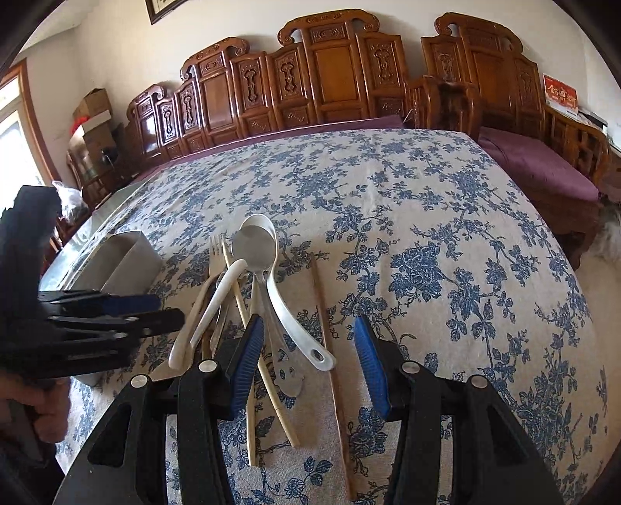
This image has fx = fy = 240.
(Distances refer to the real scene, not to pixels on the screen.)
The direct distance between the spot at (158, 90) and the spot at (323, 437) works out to 198.7 centimetres.
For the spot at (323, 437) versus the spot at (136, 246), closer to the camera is the spot at (323, 437).
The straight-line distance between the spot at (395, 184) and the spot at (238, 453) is 34.2 centimetres.
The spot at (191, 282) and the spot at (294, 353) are 15.0 centimetres apart.
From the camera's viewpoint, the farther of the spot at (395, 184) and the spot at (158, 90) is the spot at (158, 90).
